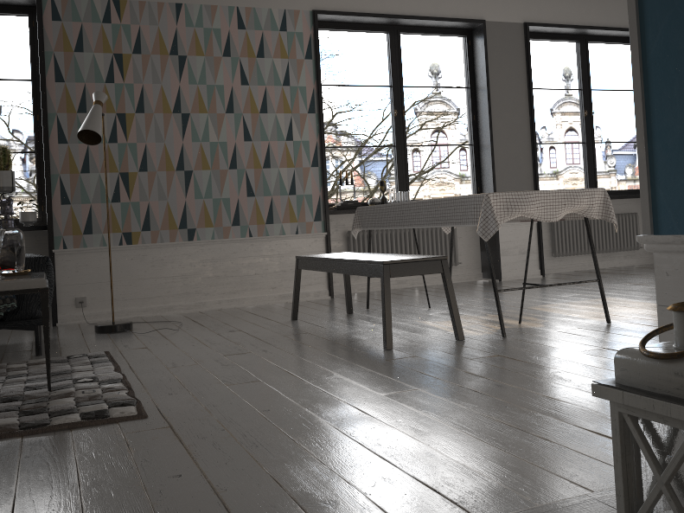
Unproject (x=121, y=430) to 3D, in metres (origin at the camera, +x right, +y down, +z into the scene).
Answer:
(-0.76, 0.60, 2.73)

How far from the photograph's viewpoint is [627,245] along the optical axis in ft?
27.7

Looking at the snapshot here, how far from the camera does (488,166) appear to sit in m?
7.60

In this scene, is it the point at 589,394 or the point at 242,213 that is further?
the point at 242,213

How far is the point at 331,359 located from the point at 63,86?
12.1 feet

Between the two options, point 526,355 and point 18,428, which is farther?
point 526,355

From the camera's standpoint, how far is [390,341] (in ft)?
13.1

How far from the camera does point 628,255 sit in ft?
28.1

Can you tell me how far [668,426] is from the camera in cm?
139

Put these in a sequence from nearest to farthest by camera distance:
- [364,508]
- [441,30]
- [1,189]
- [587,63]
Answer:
1. [364,508]
2. [1,189]
3. [441,30]
4. [587,63]

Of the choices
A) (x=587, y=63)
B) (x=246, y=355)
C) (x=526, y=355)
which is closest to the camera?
(x=526, y=355)

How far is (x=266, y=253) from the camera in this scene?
676cm

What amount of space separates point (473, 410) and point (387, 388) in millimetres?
510

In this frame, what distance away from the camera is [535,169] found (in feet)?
25.3

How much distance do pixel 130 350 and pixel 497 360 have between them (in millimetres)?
2206

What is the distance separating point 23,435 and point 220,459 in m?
0.86

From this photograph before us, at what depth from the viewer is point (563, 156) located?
45051mm

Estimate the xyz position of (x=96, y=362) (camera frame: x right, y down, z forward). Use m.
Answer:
(-1.28, 0.55, 4.11)

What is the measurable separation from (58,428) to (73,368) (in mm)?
1244

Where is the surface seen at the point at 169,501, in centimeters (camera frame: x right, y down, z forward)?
(-43, 61, 197)

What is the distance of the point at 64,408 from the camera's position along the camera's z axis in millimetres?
3001

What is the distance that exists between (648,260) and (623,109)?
1636 inches

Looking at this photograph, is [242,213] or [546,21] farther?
[546,21]
